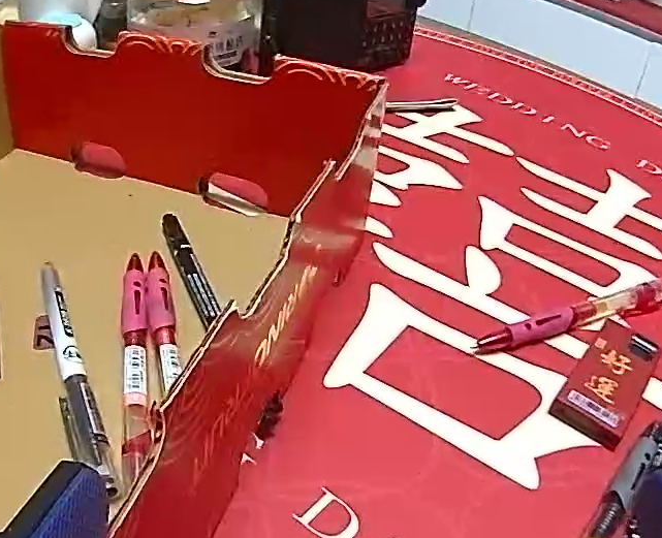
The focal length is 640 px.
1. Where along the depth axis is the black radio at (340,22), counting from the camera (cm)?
46.2 centimeters
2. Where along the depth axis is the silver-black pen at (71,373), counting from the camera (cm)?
23.3 centimeters
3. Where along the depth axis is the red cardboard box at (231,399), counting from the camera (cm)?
17.9 centimeters
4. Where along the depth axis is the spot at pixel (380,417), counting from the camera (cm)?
24.5 centimeters
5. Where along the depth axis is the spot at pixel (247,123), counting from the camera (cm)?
31.5 centimeters
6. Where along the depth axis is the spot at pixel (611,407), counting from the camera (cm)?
24.4 centimeters
